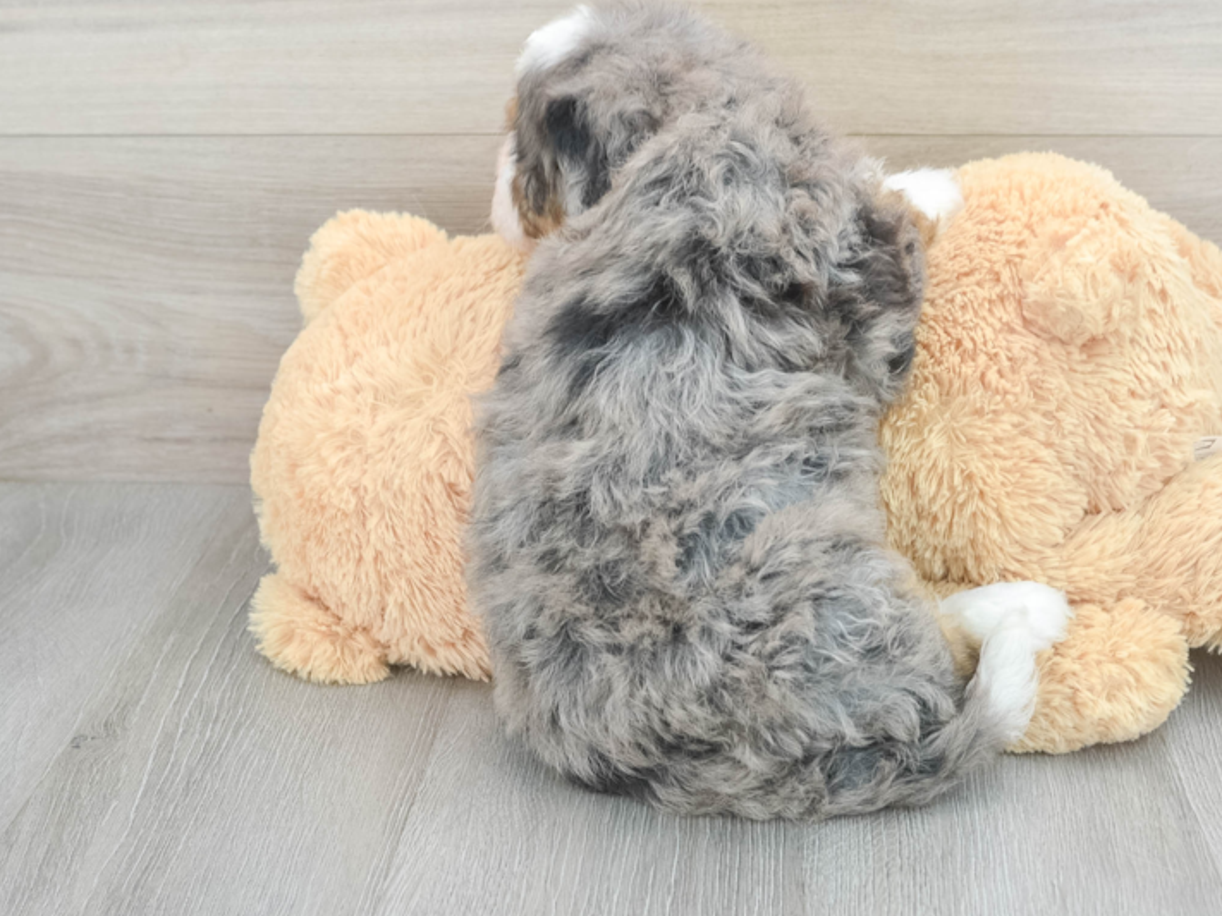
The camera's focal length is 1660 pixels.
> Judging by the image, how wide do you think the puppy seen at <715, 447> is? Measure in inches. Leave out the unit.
5.9
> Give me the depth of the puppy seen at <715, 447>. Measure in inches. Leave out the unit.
21.8
